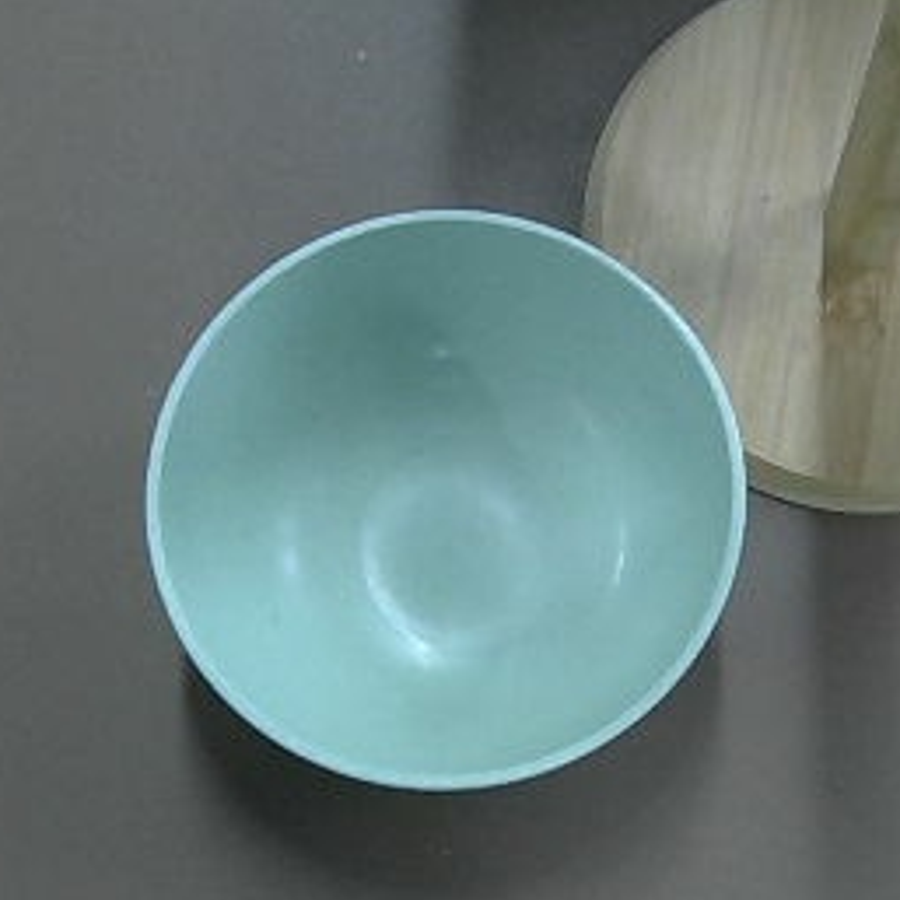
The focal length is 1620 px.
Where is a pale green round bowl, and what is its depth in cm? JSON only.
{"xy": [450, 502], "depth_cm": 41.6}
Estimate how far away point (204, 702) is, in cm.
41.5
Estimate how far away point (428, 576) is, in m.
0.413
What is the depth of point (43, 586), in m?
0.420
